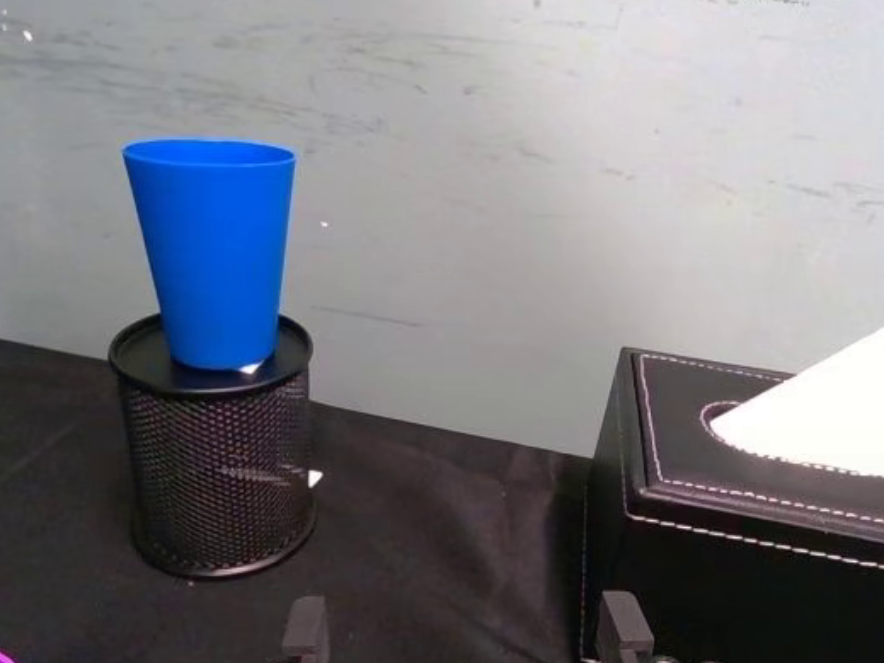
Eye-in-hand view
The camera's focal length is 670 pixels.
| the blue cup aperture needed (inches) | 2 |
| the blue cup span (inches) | 4 |
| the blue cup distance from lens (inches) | 9 |
